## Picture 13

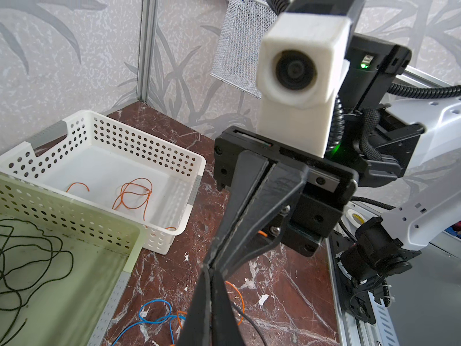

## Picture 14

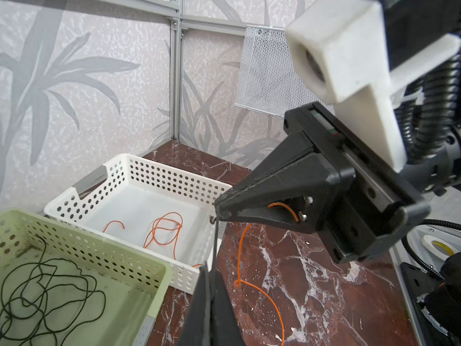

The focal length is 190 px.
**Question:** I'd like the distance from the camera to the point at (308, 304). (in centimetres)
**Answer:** 35.7

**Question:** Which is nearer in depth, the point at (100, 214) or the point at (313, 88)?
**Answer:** point at (313, 88)

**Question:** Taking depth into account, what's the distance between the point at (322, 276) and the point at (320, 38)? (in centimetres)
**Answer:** 43.5

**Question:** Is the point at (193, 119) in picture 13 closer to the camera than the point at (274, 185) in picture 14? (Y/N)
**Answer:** N.

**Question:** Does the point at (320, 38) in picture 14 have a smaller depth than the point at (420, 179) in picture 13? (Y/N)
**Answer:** Y.

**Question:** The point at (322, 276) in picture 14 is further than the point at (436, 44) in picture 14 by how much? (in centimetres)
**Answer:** 33.1

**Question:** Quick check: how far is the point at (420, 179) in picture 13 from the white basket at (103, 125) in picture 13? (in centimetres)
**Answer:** 92.0

